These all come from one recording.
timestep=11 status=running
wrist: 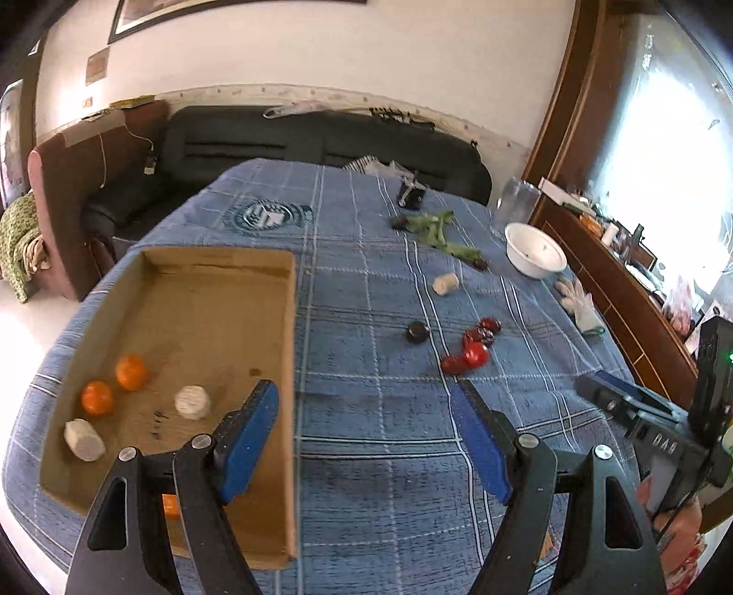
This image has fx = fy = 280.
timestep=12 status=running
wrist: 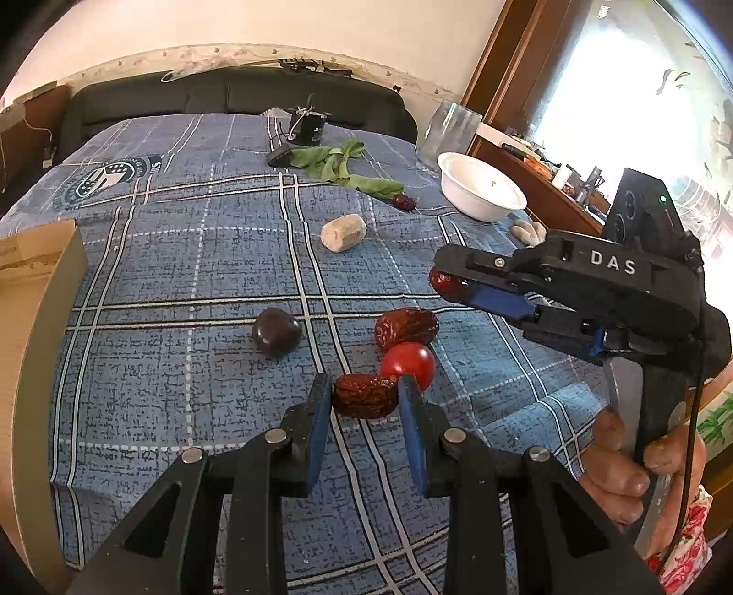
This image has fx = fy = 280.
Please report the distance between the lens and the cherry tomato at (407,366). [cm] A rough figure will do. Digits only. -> 14
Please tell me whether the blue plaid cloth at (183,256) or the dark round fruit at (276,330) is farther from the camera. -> blue plaid cloth
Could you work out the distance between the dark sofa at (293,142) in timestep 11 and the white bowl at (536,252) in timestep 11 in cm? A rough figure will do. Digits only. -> 119
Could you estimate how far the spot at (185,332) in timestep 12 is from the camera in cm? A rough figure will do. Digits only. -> 13
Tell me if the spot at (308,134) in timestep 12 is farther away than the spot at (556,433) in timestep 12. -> yes
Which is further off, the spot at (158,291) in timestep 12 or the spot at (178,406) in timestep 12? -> spot at (158,291) in timestep 12
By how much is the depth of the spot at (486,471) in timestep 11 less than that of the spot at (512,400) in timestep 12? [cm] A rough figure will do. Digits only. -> 10
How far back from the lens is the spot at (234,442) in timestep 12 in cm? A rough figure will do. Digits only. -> 11
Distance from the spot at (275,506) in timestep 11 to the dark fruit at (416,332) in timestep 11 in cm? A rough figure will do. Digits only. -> 22
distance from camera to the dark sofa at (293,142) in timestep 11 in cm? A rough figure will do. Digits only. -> 117
